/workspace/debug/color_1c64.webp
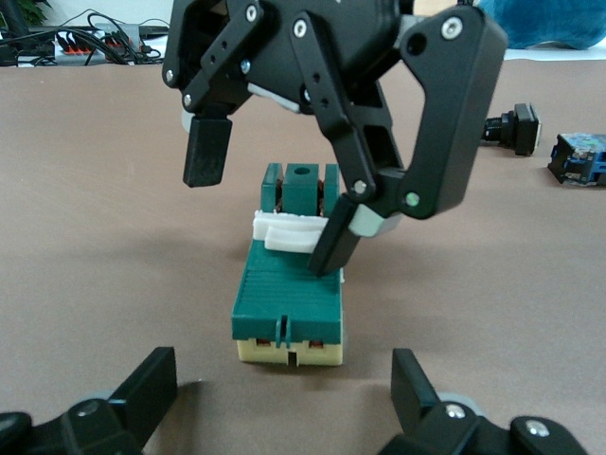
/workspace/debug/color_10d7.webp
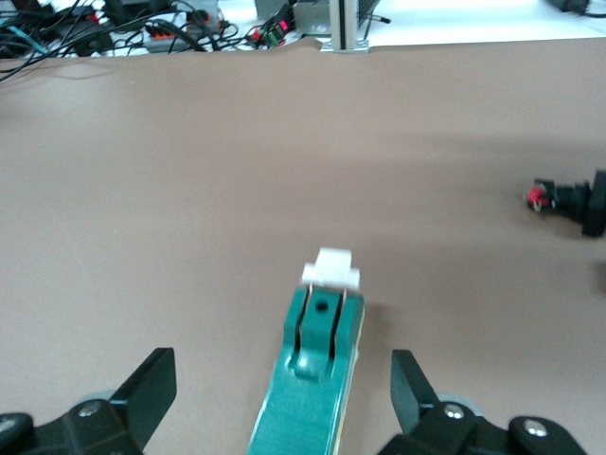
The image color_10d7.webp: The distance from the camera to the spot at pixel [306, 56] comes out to 61.9 centimetres.
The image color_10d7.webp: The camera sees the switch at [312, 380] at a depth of 21.2 centimetres.
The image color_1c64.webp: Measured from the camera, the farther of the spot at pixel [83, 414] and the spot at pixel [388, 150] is the spot at pixel [388, 150].
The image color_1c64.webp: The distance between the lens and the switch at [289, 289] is 15.1 centimetres.
